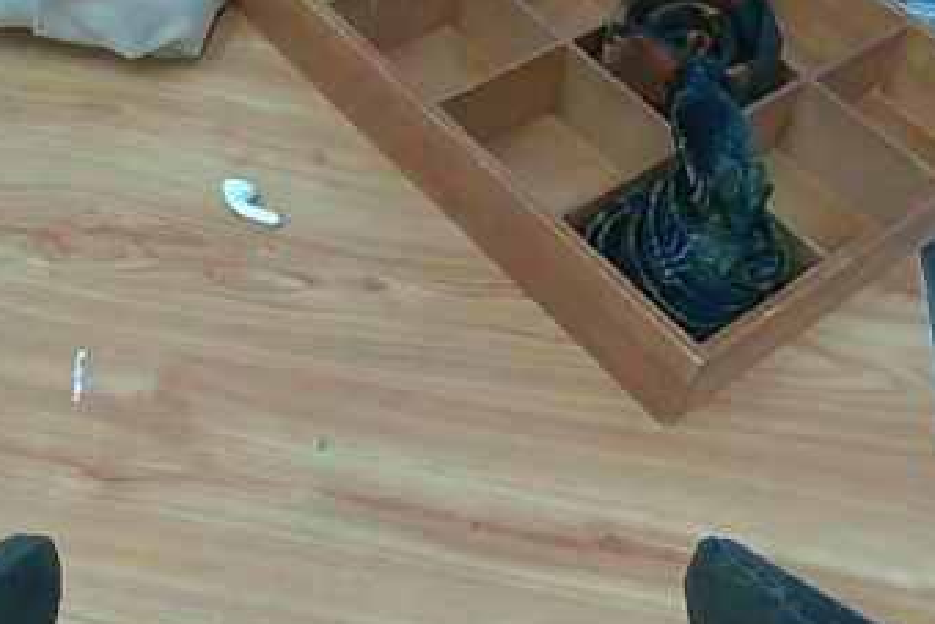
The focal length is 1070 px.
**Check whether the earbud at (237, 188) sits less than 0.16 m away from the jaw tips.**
No

